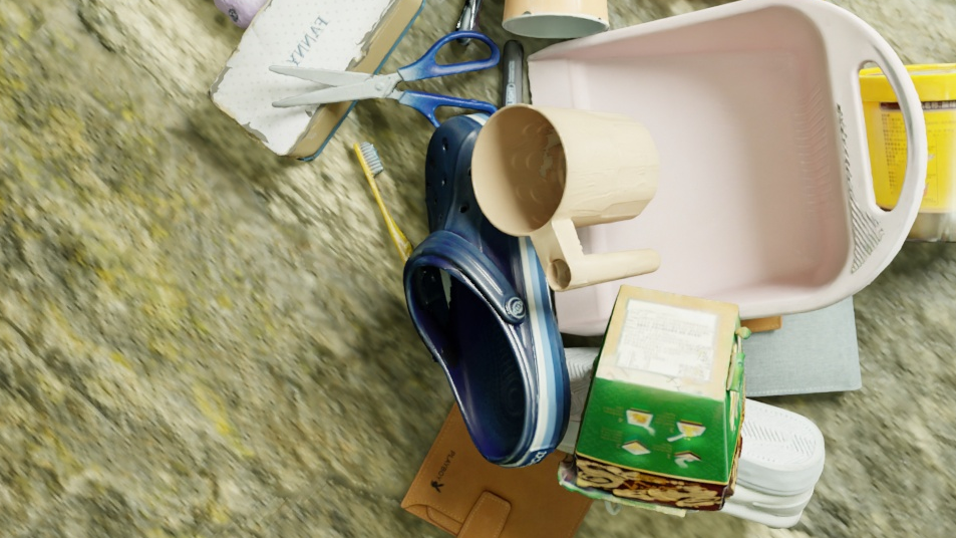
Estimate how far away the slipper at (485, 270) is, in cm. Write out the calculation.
Opposite edges: (433, 134), (549, 453)
Real size across the line of sight: about 23.6 cm
Size in the image = sqrt((549 - 433)^2 + (453 - 134)^2) = 339 px
Focal length: about 920 px
Distance from the camera = focal length * real size / size in the image = 920 * 23.6 / 339 = 64.0 cm
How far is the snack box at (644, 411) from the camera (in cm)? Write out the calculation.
Opposite edges: (680, 295), (644, 503)
Real size across the line of sight: about 13.7 cm
Size in the image = sqrt((680 - 644)^2 + (503 - 295)^2) = 211 px
Distance from the camera = focal length * real size / size in the image = 920 * 13.7 / 211 = 59.7 cm
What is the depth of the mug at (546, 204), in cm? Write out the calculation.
Opposite edges: (472, 185), (658, 185)
Real size across the line of sight: about 12.3 cm
Size in the image = 658 - 472 = 186 px
Distance from the camera = focal length * real size / size in the image = 920 * 12.3 / 186 = 60.8 cm
